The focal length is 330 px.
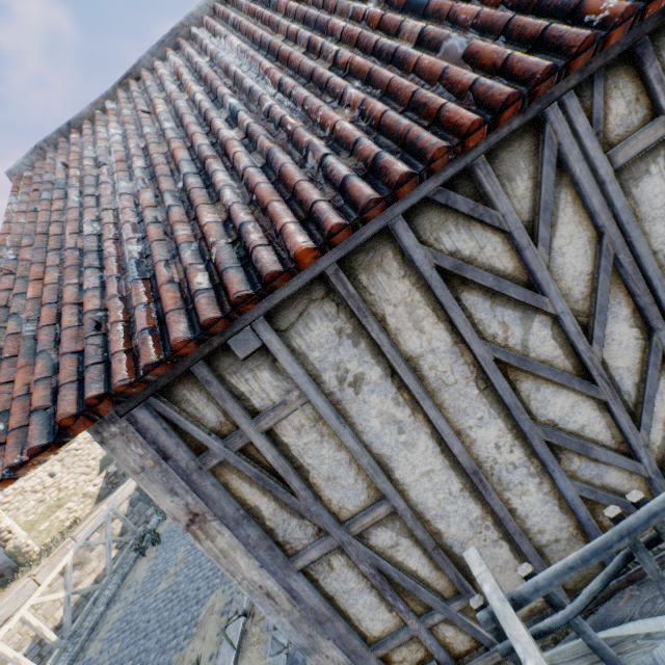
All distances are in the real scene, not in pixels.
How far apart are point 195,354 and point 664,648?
10.0ft

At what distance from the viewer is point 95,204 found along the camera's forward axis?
2854 millimetres

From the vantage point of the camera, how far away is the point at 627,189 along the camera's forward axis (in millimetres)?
1710

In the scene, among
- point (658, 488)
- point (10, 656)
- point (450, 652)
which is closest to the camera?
point (658, 488)

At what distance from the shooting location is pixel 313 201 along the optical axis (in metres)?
1.64

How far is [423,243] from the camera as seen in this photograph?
1.73 meters

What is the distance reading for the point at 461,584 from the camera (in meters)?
2.14

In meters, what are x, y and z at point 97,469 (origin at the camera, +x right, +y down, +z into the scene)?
(-12.09, 7.02, 17.08)

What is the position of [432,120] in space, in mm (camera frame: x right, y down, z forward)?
(487, -1031, 1613)

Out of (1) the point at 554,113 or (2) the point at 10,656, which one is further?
(2) the point at 10,656

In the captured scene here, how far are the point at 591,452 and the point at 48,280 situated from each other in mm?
3821

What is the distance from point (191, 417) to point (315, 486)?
0.83 m

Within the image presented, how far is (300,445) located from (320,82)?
2.29m

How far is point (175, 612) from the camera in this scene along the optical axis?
500cm

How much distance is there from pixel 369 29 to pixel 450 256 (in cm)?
177

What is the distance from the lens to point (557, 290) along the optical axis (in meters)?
1.77

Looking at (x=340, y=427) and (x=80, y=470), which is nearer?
(x=340, y=427)

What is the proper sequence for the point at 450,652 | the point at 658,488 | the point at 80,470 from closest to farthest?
the point at 658,488, the point at 450,652, the point at 80,470

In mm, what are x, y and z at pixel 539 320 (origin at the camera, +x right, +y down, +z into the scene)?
(1145, -66, 1836)

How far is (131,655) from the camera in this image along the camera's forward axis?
188 inches

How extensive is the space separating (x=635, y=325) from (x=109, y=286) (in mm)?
3100

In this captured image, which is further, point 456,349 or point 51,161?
point 51,161

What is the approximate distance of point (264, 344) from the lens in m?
1.80
